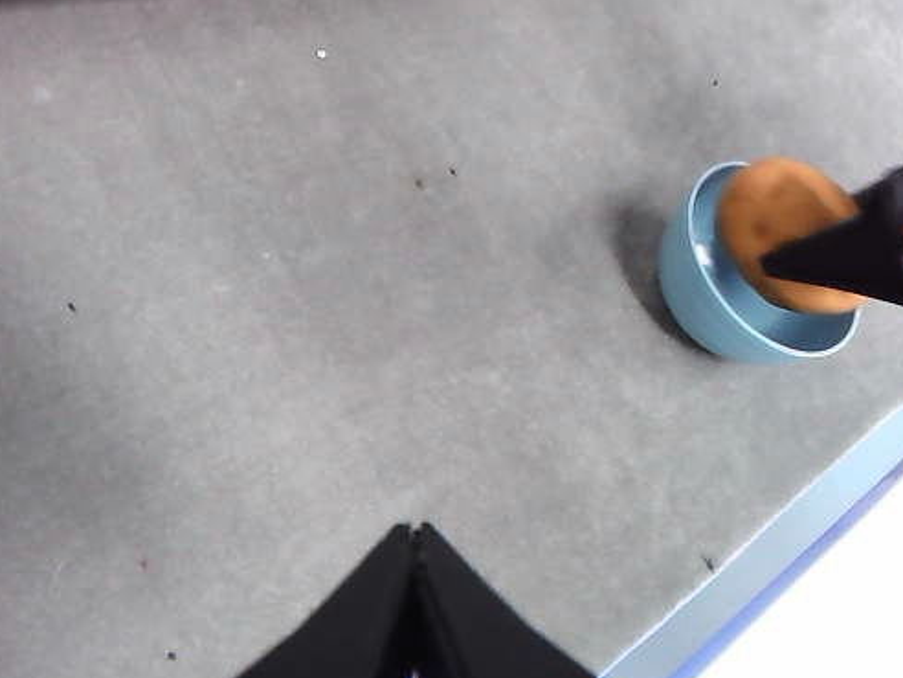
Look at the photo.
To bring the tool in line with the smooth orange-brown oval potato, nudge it right.
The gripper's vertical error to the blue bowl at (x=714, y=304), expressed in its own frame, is 4.1 cm down.
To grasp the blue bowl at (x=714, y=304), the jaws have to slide right.
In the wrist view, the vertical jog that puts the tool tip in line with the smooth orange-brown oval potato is 1.0 cm up.
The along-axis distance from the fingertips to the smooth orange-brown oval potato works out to 32.8 cm.
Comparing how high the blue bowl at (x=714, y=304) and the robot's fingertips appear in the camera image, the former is higher.
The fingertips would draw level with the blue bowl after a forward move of 31.3 cm.
